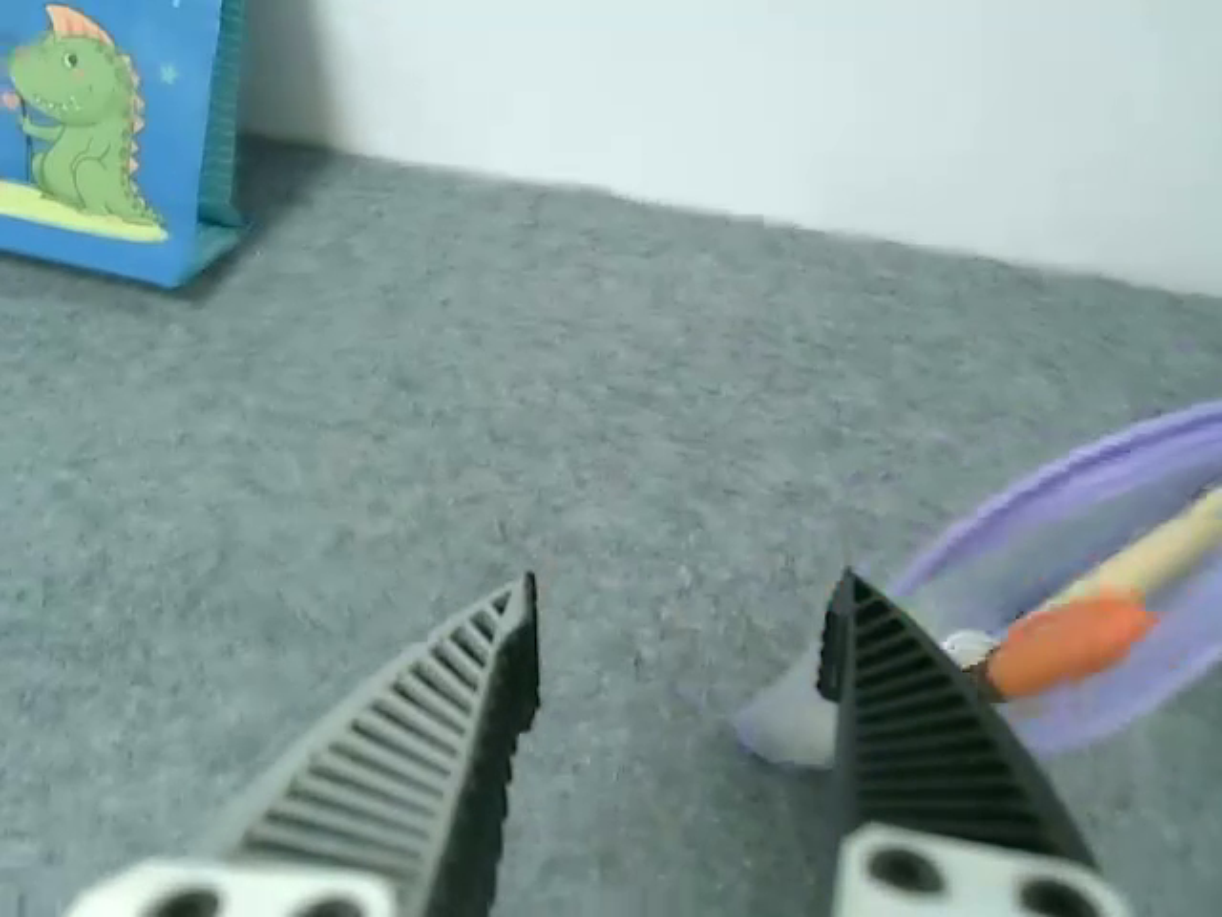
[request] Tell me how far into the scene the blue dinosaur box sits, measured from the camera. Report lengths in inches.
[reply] Its depth is about 17.1 in.
